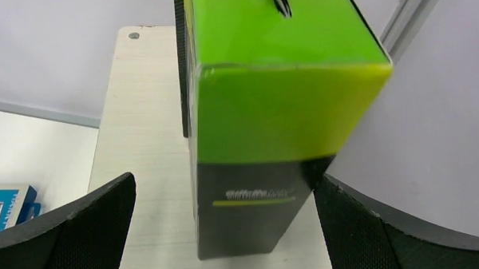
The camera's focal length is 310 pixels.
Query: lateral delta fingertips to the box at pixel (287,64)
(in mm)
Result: 17 mm right
